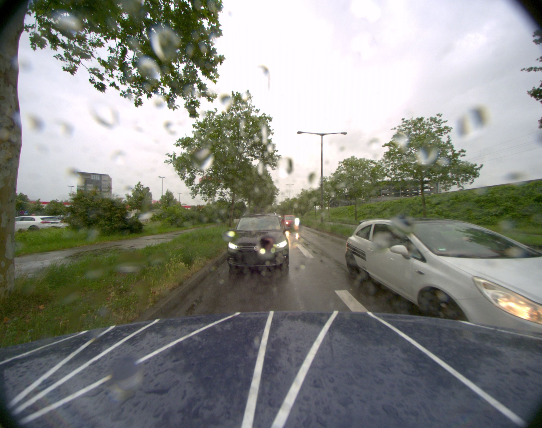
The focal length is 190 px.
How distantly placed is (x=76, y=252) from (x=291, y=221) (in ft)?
54.9

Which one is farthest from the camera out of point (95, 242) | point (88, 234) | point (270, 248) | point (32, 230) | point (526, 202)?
point (526, 202)

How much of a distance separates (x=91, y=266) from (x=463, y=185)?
26.0 metres

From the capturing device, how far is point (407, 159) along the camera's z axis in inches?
733

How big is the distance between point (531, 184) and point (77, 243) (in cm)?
4439

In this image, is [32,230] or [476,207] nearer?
[32,230]

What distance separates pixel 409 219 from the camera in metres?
34.6

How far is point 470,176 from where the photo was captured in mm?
17554

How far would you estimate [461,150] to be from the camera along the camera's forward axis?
570 inches

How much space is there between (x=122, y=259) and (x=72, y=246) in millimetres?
6644

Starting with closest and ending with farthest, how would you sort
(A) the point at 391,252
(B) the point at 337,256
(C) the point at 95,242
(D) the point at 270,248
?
(A) the point at 391,252 → (D) the point at 270,248 → (B) the point at 337,256 → (C) the point at 95,242

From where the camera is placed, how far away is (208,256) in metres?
6.87

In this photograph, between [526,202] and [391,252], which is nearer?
[391,252]

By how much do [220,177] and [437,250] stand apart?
14.6 meters

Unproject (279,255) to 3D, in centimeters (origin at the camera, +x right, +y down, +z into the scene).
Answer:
(19, 105, 506)

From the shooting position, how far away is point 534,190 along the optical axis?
22.3 meters

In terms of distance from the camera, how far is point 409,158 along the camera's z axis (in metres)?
18.9

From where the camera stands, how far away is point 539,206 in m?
19.9

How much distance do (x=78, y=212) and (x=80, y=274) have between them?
10.9 meters

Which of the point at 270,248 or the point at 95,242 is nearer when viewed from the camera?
the point at 270,248

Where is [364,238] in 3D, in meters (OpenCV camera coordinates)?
(2.31, 0.56, 4.76)

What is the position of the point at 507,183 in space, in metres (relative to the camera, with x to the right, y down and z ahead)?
(36.13, -4.97, 29.17)

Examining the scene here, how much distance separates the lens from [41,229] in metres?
14.8
